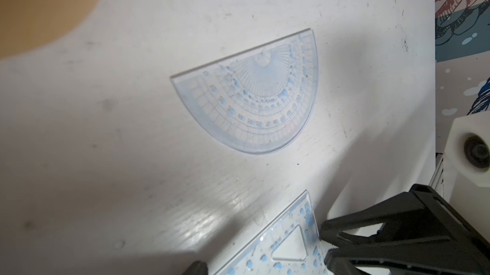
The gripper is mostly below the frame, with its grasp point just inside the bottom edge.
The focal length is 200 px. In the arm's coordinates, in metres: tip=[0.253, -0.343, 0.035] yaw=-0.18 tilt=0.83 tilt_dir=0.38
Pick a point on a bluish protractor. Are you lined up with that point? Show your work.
Bluish protractor: pixel (247, 95)
Spot straight below the gripper: (241, 248)
Offset right in the picture ≈ 0.005 m
Offset up in the picture ≈ 0.080 m
Picture right, in the arm's axes = (cos(yaw), sin(yaw)) = (cos(-0.18), sin(-0.18)) = (0.984, -0.179)
Picture up, in the arm's axes = (-sin(yaw), cos(yaw)) = (0.179, 0.984)
Move = offset right × picture right + offset up × picture up = 0.005 × (0.984, -0.179) + 0.080 × (0.179, 0.984) = (0.019, 0.078) m
New position = tip + move = (0.253, -0.343) + (0.019, 0.078) = (0.272, -0.265) m
Distance to move = √(0.019² + 0.078²) = 0.080 m
Lined up (within 0.02 m)? 0.080 ≥ 0.02, so no
